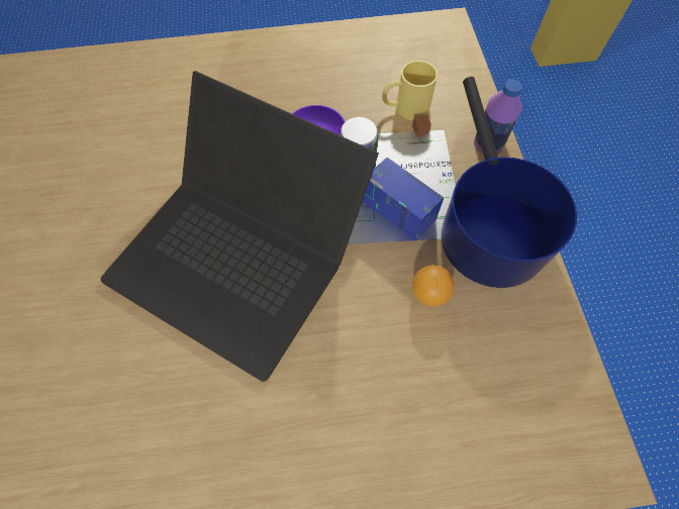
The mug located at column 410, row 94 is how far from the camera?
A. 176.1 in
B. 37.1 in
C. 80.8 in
B
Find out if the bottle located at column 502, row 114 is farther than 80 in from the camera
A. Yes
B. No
B
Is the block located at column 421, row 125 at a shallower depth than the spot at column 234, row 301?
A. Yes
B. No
B
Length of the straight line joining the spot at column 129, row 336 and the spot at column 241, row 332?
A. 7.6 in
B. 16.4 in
A
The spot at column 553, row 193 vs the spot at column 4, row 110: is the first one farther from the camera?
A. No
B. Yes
A
